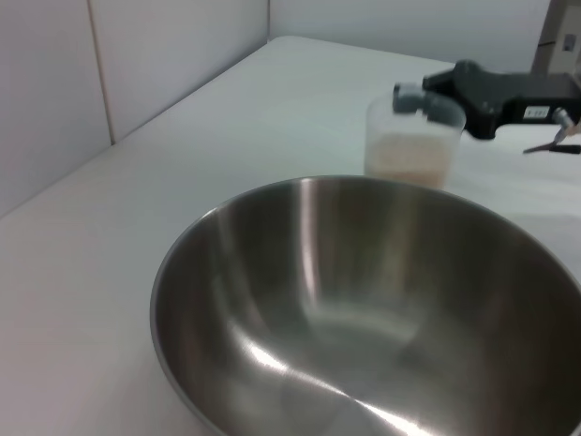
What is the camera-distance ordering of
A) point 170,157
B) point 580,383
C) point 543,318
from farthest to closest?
point 170,157
point 543,318
point 580,383

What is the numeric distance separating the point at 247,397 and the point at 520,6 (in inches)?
26.66

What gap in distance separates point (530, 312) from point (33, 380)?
0.30 metres

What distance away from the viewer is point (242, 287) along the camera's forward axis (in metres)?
0.37

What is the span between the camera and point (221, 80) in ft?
2.39

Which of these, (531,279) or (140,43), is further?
(140,43)

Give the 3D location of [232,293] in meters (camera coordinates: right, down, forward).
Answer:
(-0.037, 0.049, 0.364)

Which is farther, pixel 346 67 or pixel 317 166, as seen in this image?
pixel 346 67

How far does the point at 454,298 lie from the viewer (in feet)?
1.23

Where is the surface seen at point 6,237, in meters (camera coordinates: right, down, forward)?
(-0.230, 0.016, 0.462)

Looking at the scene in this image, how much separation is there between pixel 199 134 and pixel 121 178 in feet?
0.36

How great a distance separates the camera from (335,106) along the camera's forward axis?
675 mm

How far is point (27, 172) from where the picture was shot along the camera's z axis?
0.49 meters

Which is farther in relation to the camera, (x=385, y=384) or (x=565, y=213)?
(x=565, y=213)

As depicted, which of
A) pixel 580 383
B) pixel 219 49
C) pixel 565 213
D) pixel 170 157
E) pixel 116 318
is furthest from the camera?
pixel 219 49

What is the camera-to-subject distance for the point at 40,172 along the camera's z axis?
0.51 meters

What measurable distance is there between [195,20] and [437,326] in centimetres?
46.8

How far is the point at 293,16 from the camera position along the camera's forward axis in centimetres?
86.1

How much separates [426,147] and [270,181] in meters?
0.15

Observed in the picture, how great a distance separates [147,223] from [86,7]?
7.91 inches

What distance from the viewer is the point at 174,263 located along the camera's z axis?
1.013 ft

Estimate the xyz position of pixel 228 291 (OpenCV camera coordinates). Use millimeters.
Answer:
(-40, 46, 361)

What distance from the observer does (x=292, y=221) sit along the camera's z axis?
389mm
